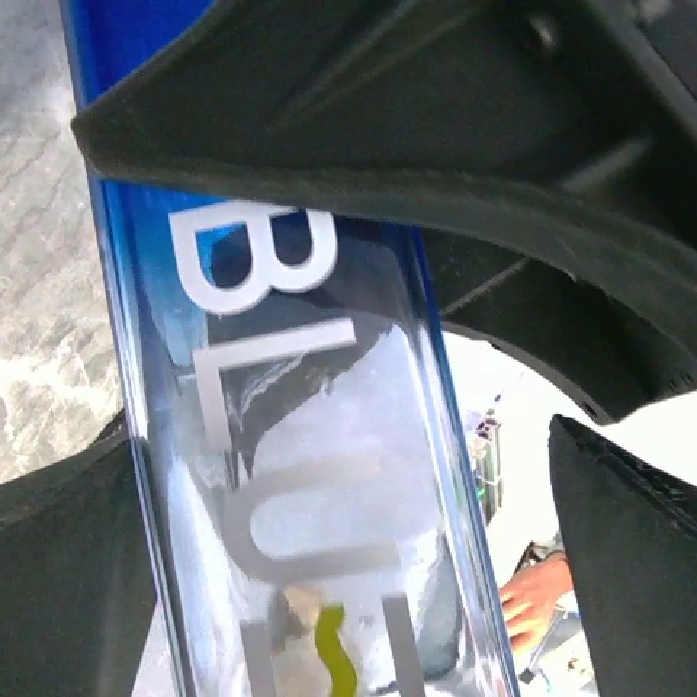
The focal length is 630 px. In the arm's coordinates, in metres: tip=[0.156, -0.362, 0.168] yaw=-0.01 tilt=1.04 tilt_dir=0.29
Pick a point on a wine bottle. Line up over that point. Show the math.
Wine bottle: pixel (292, 479)
Spot straight below the gripper: (1, 261)
Error right in the image ≈ -0.037 m, after correcting for the viewing angle (in raw pixels, the point is right of the landing spot)
Error up in the image ≈ 0.021 m, after correcting for the viewing angle (in raw pixels, the point is below the landing spot)
Image right, in the arm's axes = (cos(yaw), sin(yaw)) = (cos(-0.01), sin(-0.01)) = (1.000, -0.010)
Image up, in the arm's axes = (-sin(yaw), cos(yaw)) = (0.010, 1.000)
Move = error right * image right + error up * image up = -0.037 * (1.000, -0.010) + 0.021 * (0.010, 1.000) = (-0.037, 0.021) m
New position = tip + move = (0.156, -0.362) + (-0.037, 0.021) = (0.119, -0.341) m
Distance to move = sqrt((-0.037)^2 + 0.021^2) = 0.043 m
Lined up before moving (within 0.02 m)? 0.043 >= 0.02, so no
